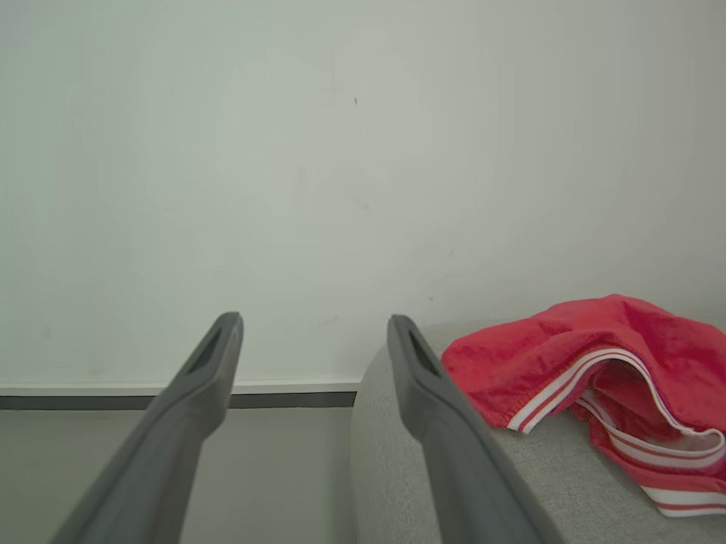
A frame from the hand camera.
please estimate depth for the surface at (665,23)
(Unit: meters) 0.584 meters, roughly.
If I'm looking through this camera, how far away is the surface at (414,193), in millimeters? Looks like 640 millimeters.
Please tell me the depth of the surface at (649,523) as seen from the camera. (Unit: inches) Approximately 8.6 inches.
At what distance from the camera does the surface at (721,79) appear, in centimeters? I'd estimate 62.1 centimeters.
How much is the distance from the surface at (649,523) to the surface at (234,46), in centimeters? 67.1 centimeters or so.
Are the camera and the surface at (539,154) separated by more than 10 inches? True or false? True
